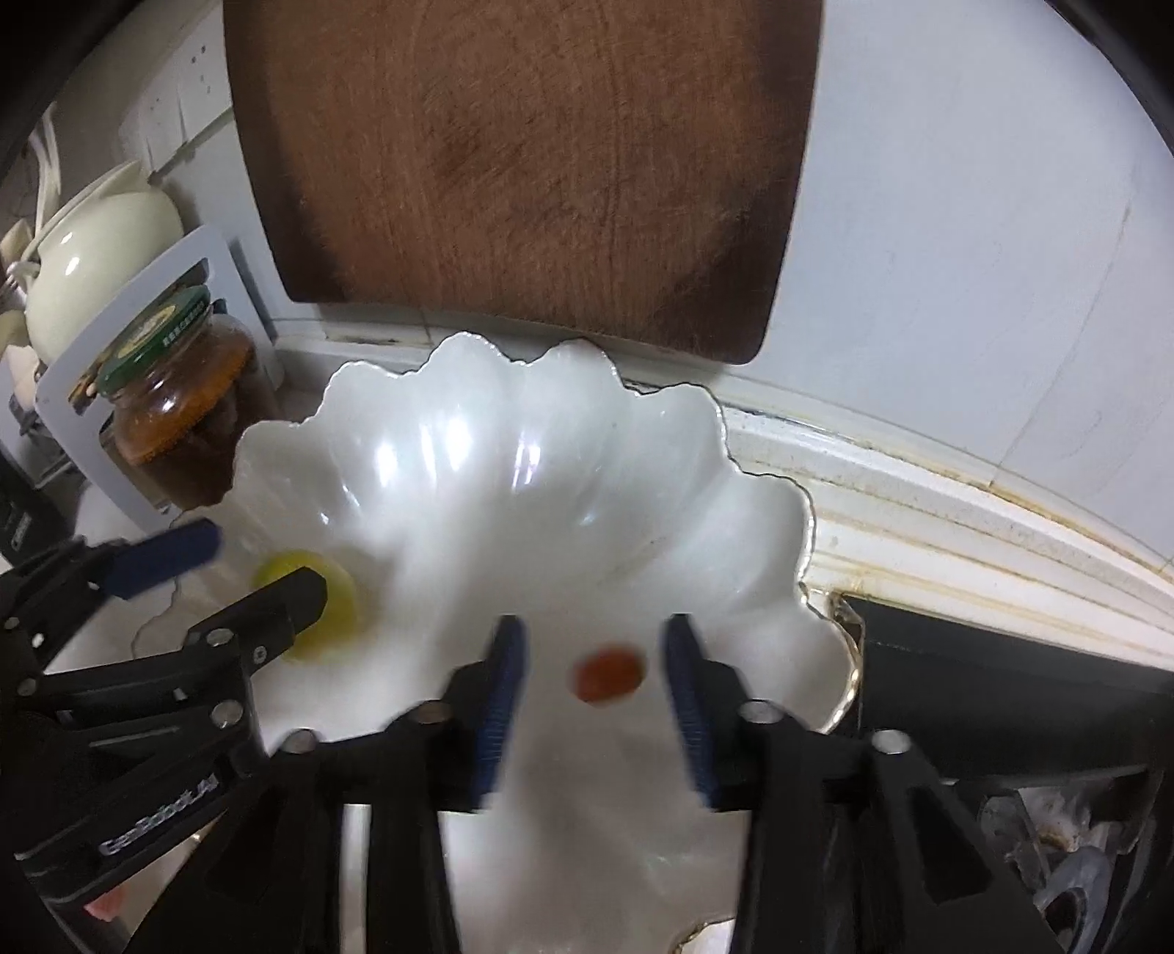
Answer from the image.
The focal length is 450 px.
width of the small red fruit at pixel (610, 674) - 32 millimetres.
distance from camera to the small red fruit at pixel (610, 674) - 176 millimetres.
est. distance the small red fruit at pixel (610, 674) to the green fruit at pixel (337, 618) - 114 millimetres.
